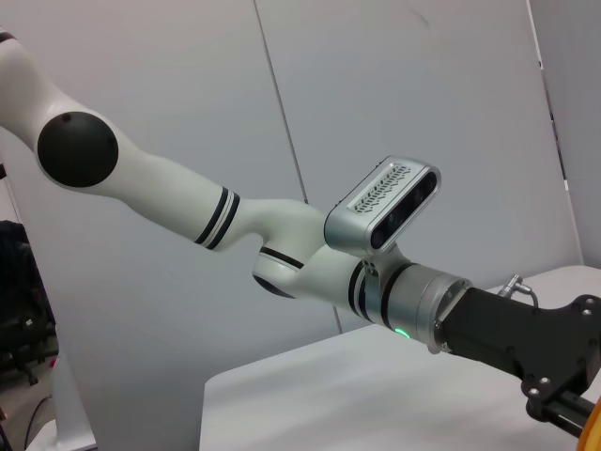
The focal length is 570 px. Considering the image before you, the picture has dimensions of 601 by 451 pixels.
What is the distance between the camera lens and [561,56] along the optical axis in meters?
0.863

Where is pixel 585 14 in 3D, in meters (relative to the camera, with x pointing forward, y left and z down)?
(0.780, -0.379, -0.289)

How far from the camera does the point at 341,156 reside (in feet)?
3.007

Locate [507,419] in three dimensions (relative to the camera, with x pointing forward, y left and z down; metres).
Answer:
(0.580, -0.203, 0.195)

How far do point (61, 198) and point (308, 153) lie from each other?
38.3 cm

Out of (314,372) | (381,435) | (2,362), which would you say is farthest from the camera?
(2,362)

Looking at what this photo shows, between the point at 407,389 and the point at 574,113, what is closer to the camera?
the point at 407,389

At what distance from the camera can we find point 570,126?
899 millimetres

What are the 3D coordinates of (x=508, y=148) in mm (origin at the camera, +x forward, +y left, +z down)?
(938, -330, -128)

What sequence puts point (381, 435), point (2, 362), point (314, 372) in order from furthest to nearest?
point (2, 362), point (314, 372), point (381, 435)

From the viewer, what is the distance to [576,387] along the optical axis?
411 mm

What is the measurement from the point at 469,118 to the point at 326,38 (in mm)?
264

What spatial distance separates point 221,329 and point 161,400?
0.499 feet

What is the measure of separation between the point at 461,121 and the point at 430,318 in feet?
1.761

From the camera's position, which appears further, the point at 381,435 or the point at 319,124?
the point at 319,124

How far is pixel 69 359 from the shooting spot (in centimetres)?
90.5

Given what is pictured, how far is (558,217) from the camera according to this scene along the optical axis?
958 mm

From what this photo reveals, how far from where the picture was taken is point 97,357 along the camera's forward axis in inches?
35.74

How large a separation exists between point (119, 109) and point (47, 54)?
12.7 cm

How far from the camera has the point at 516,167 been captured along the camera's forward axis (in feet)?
3.095

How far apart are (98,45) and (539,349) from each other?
74.5 centimetres

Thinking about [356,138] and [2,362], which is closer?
[356,138]

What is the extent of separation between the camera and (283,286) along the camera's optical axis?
595mm
